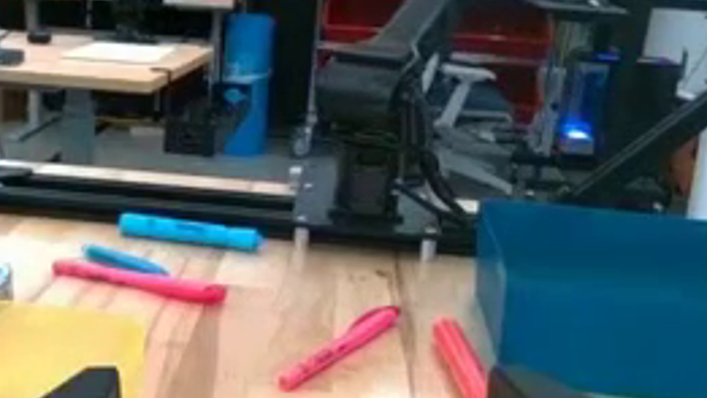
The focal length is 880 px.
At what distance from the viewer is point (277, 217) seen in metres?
0.786

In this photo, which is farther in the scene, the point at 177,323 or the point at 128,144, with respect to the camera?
the point at 128,144

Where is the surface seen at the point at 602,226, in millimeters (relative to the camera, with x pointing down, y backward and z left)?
(22, -695, -185)

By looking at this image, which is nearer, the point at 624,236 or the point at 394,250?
the point at 624,236

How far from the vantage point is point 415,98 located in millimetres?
764

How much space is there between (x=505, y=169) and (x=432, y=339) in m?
3.337

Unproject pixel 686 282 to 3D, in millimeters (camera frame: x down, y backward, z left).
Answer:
(66, -707, -251)

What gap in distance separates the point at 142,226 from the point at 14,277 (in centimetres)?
14.1

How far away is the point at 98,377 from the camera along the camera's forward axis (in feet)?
0.319

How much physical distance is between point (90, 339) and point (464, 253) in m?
0.425

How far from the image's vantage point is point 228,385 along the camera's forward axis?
1.655 feet

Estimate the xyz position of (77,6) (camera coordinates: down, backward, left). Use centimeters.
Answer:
(-96.3, -431.6, 139.1)

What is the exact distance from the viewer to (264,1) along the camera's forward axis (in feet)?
15.401

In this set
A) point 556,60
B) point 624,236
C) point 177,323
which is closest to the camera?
point 177,323

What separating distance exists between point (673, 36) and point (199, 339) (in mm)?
4016

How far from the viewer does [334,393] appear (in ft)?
1.674

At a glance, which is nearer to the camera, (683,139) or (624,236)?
(624,236)

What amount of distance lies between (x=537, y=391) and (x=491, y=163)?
3.856 m

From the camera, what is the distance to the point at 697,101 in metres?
0.753

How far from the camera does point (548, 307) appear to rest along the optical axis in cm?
53.1

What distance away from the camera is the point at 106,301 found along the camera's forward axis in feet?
1.959

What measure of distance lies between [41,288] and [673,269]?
1.559 feet

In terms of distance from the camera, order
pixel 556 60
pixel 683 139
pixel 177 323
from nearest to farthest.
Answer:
pixel 177 323 < pixel 683 139 < pixel 556 60
